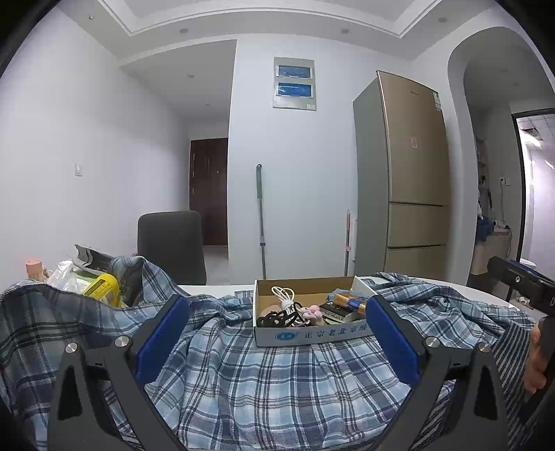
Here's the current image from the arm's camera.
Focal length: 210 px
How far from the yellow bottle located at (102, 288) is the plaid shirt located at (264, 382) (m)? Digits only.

0.26

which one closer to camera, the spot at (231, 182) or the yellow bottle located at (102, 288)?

yellow bottle located at (102, 288)

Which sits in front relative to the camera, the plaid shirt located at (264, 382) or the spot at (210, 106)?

plaid shirt located at (264, 382)

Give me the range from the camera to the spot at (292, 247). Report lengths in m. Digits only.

1.55

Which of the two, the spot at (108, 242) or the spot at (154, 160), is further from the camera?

spot at (154, 160)

